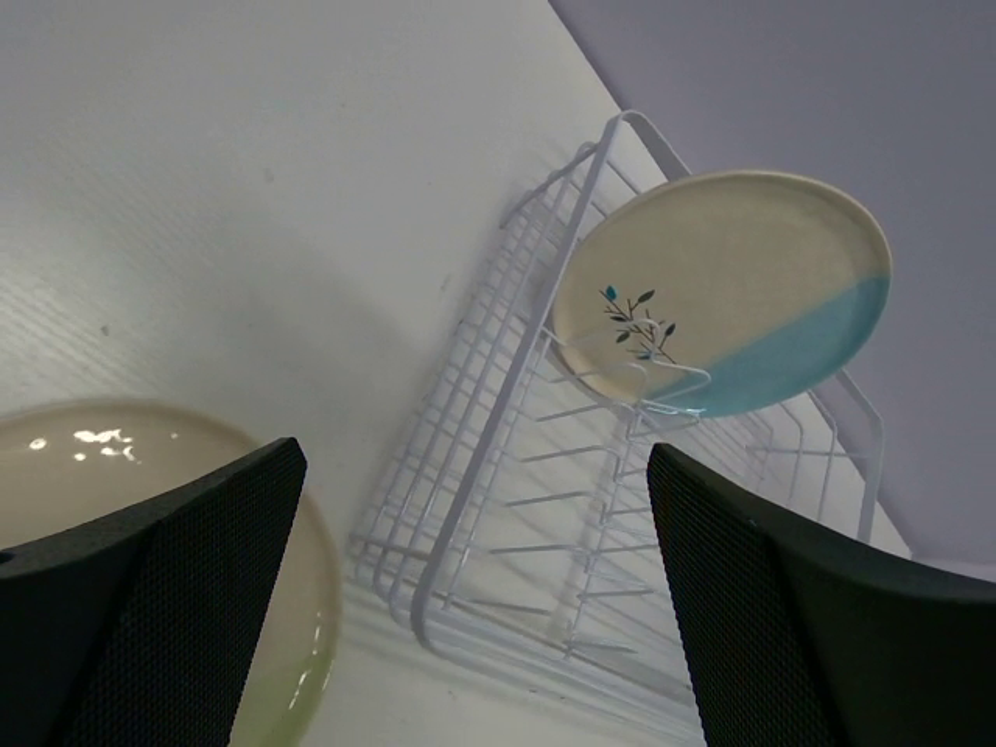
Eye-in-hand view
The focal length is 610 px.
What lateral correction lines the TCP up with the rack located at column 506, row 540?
Best guess: 0.012 m to the right.
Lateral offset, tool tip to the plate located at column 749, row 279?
Around 0.156 m to the right.
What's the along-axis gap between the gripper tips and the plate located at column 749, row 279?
It's 0.200 m.
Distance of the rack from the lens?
The rack sits about 0.411 m away.
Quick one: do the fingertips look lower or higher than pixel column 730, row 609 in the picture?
The fingertips are higher in the picture.
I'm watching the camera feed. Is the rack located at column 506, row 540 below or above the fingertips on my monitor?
In the shot, the rack located at column 506, row 540 is below the fingertips.
